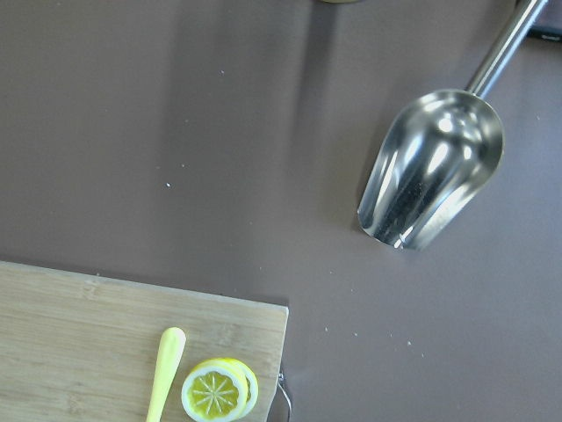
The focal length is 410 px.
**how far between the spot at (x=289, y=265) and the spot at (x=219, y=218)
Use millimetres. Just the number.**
81

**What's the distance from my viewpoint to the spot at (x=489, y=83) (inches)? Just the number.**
13.3

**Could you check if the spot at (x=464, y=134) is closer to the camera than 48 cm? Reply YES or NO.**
YES.

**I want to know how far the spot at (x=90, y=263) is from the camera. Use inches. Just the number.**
15.5

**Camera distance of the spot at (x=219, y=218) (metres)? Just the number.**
0.390

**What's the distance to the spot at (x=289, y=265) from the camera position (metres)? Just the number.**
0.391

